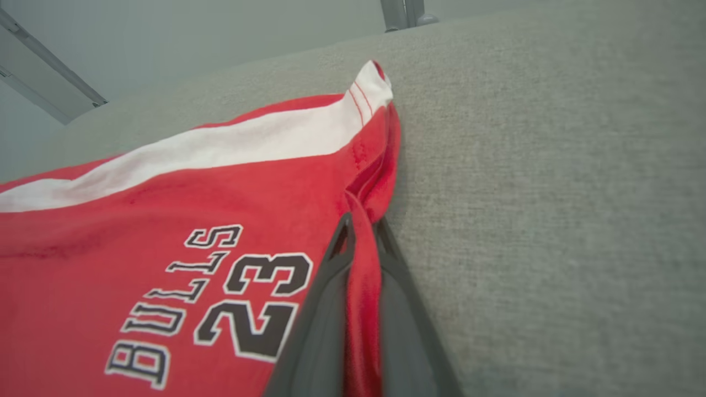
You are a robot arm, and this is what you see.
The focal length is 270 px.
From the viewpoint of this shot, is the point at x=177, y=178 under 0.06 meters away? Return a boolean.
False
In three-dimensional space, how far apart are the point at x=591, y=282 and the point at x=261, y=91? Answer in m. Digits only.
0.214
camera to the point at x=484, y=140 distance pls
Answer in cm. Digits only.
11.1
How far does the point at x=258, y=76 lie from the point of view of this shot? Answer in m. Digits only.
0.223
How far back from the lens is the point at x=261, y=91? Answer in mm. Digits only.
204
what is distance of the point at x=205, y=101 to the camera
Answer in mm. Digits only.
231
